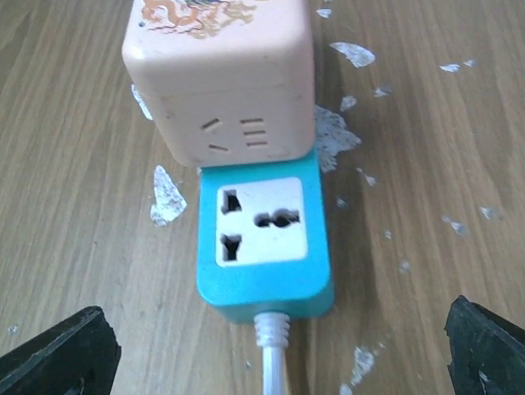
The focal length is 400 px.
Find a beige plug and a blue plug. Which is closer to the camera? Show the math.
Beige plug: pixel (217, 48), depth ≈ 11.4 cm
Blue plug: pixel (263, 245), depth ≈ 14.8 cm
Comparison: 11.4 < 14.8
Closer to the camera: beige plug
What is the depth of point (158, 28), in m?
0.119
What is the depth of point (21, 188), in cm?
21.7
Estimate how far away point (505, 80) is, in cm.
20.4
